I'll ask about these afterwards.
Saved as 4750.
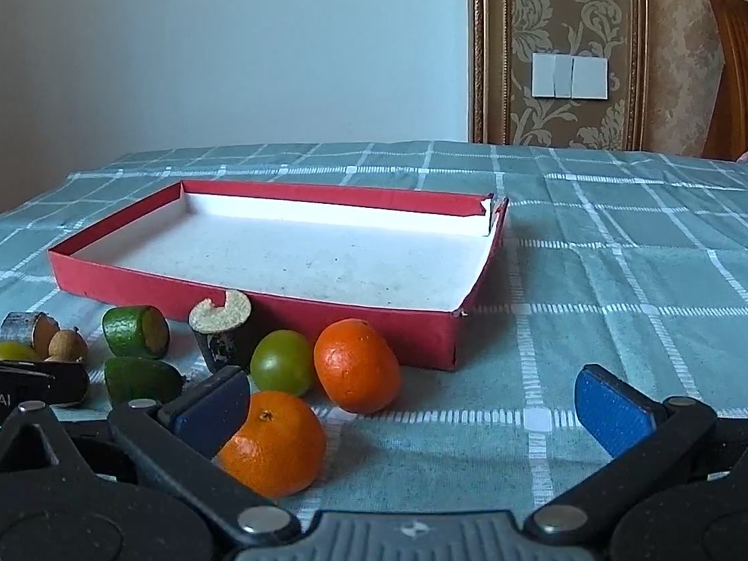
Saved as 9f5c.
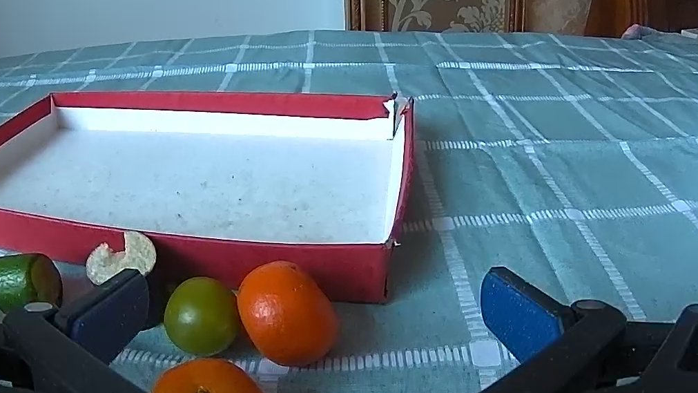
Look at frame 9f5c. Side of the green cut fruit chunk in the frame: left.
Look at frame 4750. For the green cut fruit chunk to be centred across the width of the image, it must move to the right.
